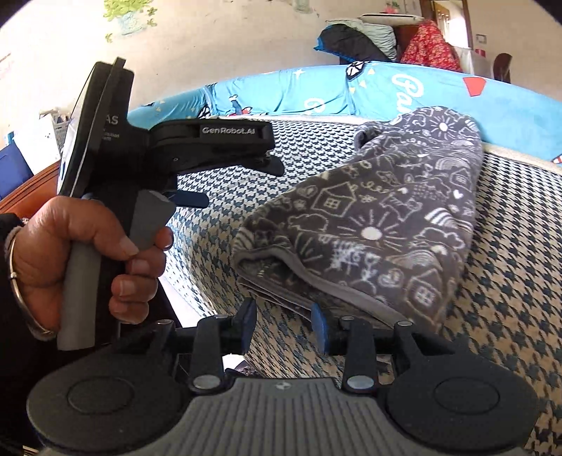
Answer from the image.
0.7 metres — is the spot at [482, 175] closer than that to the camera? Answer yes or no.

yes

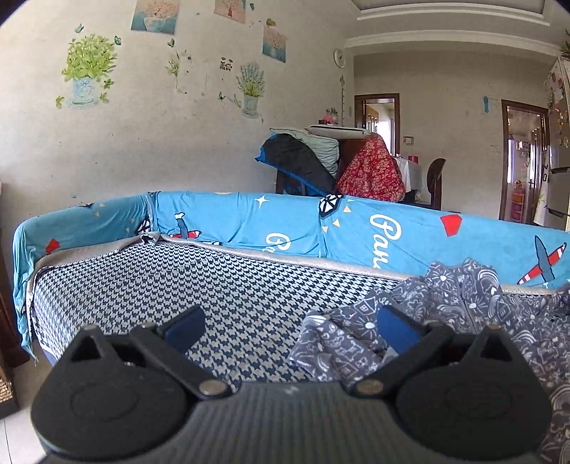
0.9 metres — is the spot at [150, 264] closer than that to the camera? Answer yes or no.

yes

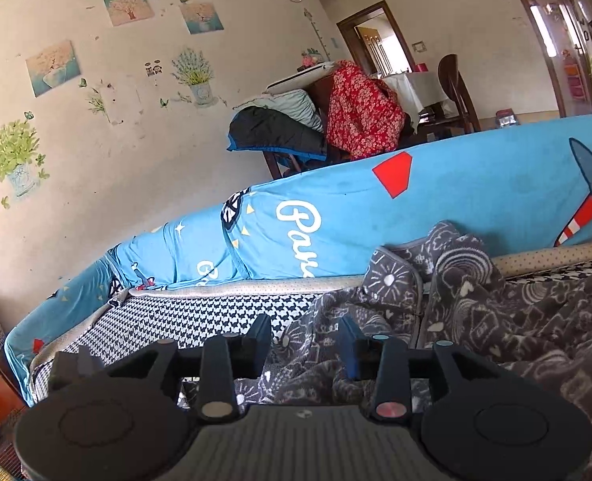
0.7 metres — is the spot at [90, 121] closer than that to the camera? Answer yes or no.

no

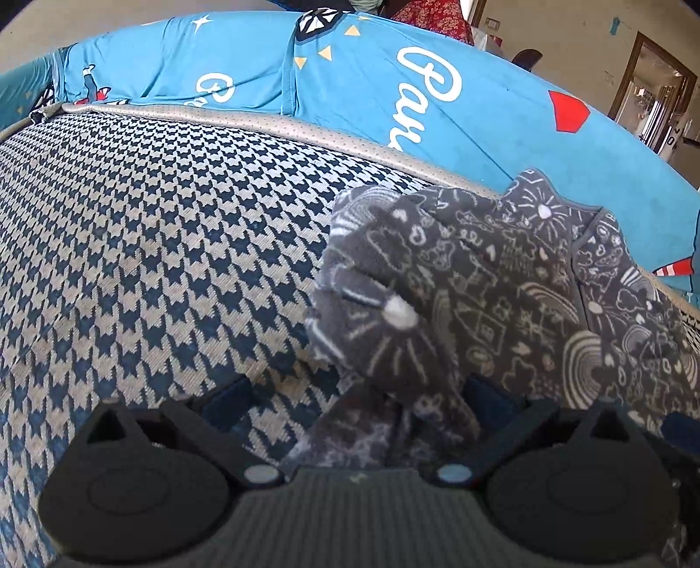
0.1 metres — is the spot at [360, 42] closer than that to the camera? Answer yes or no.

no

